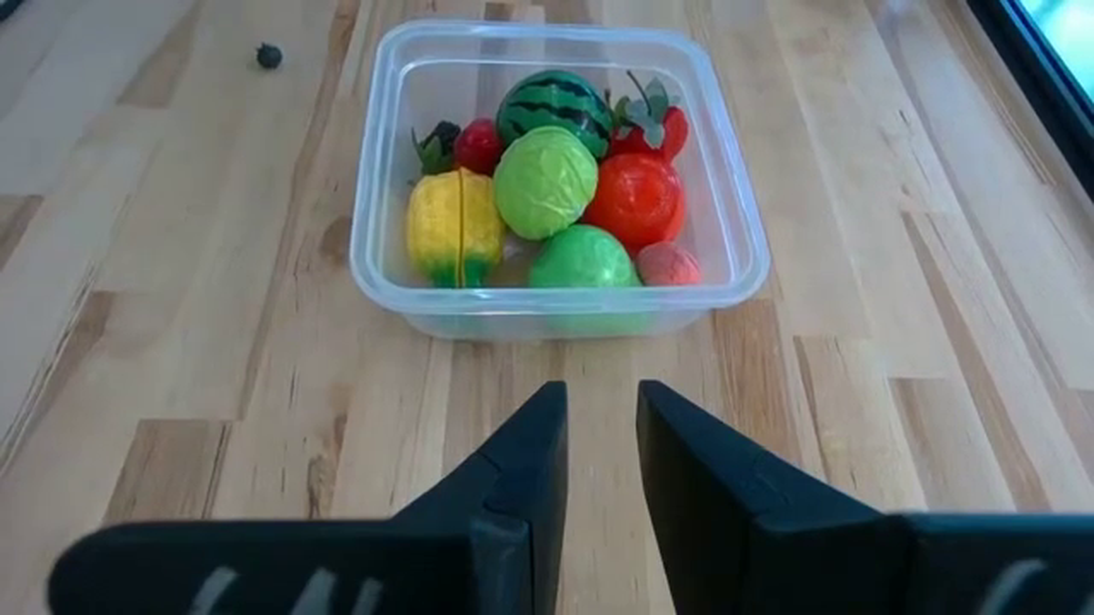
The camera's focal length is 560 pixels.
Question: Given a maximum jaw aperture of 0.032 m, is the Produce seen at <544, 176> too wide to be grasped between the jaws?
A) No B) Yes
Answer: B)

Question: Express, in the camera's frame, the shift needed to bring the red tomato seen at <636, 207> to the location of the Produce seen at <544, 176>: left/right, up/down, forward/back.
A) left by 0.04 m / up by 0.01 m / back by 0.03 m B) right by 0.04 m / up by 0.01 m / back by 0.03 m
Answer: A)

